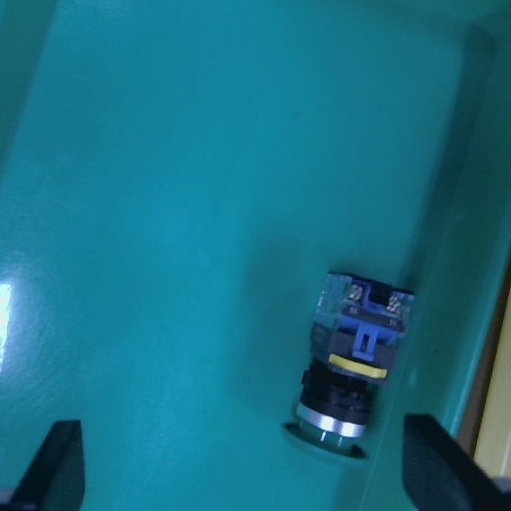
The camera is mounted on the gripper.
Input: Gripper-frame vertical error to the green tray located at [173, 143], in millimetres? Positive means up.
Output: 93
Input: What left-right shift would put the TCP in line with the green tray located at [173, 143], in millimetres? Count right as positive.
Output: -25
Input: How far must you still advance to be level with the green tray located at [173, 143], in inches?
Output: 4.1
